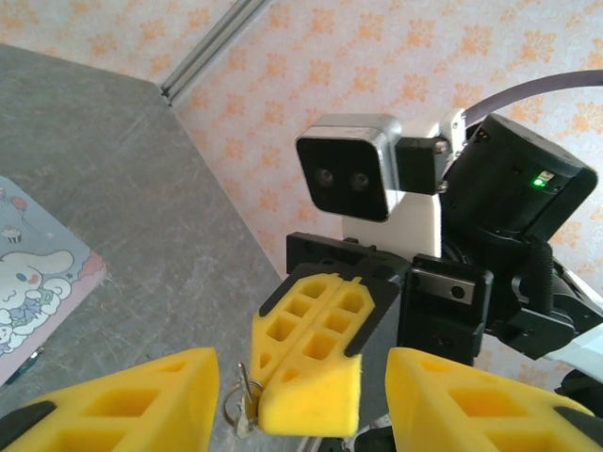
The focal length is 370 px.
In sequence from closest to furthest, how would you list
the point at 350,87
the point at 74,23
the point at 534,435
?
the point at 534,435 < the point at 74,23 < the point at 350,87

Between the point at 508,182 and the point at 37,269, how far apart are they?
1.144ft

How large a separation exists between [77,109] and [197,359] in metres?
0.61

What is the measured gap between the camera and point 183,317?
496 millimetres

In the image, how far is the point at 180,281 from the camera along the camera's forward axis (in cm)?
52.9

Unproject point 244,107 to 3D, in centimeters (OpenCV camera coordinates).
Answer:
(-11.5, -26.2, 81.2)

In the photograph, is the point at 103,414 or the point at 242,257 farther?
the point at 242,257

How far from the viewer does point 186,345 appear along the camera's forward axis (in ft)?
1.56

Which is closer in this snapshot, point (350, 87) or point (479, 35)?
point (479, 35)

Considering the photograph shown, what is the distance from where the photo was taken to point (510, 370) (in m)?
0.63

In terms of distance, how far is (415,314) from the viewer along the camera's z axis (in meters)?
0.17

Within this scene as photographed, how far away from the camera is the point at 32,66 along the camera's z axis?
1.751 ft

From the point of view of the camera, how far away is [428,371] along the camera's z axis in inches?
3.01

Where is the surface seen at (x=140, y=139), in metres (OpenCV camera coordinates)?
(-0.270, -0.151, 0.639)

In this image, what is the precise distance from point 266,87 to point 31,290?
62.2cm

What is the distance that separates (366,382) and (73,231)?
16.73 inches

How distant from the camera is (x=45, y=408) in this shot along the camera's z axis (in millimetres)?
62
